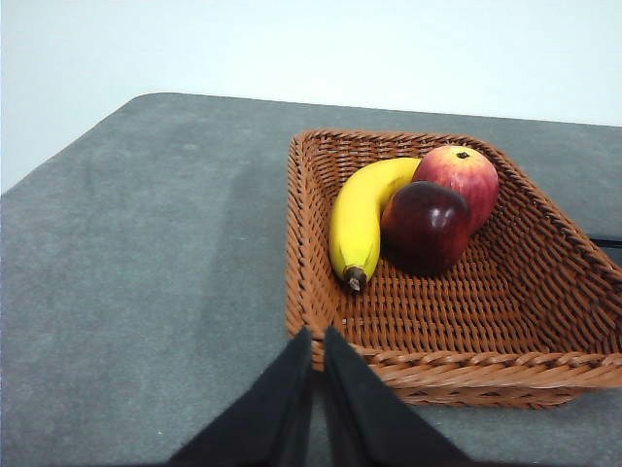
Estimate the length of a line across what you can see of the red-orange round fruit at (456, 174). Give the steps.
Actual span ≈ 6.7 cm
Edges: (431, 151), (492, 209)
Span in the image = √((492 − 431)² + (209 − 151)²) = 84 px
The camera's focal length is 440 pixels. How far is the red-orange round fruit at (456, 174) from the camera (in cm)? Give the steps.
Depth = focal length × actual span / span in the image = 440 × 6.7 / 84 = 35.1 cm
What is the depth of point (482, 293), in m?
0.32
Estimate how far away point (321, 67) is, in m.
0.69
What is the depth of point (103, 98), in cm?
70.7
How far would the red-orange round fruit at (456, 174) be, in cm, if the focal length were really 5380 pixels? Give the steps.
Depth = focal length × actual span / span in the image = 5380 × 6.7 / 84 = 429.1 cm
